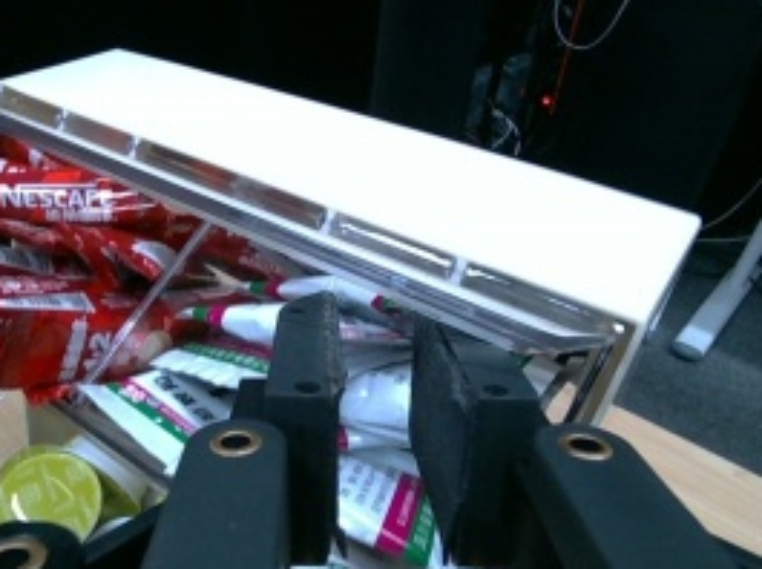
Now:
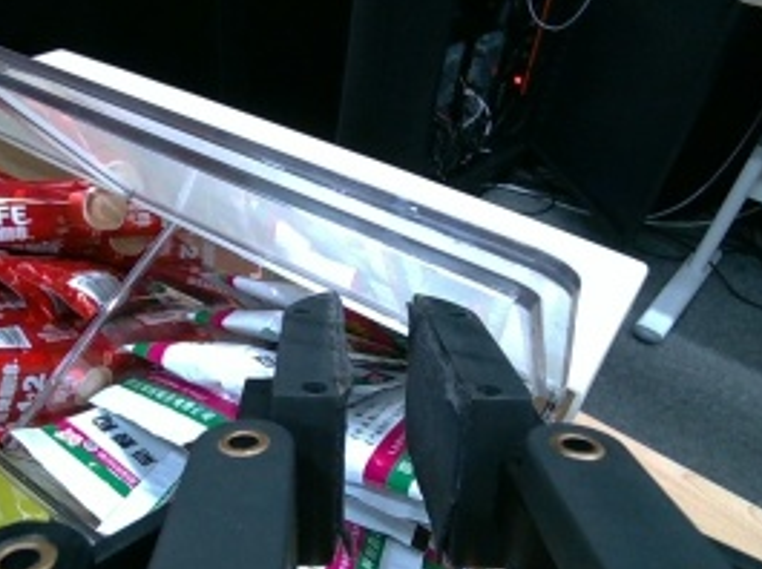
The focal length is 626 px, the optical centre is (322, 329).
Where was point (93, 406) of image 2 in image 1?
[154, 368]
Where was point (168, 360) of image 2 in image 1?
[227, 322]
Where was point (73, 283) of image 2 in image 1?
[136, 247]
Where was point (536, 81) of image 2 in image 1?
[564, 102]
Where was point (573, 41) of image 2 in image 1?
[601, 61]
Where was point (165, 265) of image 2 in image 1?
[215, 246]
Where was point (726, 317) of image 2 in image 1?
out of view
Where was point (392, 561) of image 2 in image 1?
hidden
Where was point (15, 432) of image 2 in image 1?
[83, 387]
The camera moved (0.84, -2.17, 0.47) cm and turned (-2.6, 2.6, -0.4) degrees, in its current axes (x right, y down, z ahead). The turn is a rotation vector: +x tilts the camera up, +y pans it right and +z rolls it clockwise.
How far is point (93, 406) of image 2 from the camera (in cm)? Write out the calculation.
Same point in image 1: (154, 368)
Lens distortion: small
With the camera's turn undone = (154, 368) rotated by (2.6, -2.6, 0.4) degrees = (123, 339)
Shift in y = 339 - 406 = -67 px
Pixels from centre = 339 - 329 = 10 px
Depth = (focal length * move down - pixels from centre * move ahead) / shift = (626 * (-2.17) - 10 * 0.47) / (-67) = (-1358.42 - 4.7) / (-67) = -1363.12 / (-67) = 20.3 cm
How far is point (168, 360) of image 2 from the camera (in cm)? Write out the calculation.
Same point in image 1: (227, 322)
Lens distortion: small
With the camera's turn undone = (227, 322) rotated by (2.6, -2.6, 0.4) degrees = (198, 293)
Shift in y = 293 - 360 = -67 px
Pixels from centre = 293 - 329 = -36 px
Depth = (focal length * move down - pixels from centre * move ahead) / shift = (626 * (-2.17) - (-36) * 0.47) / (-67) = (-1358.42 - (-16.92)) / (-67) = -1341.5 / (-67) = 20.0 cm
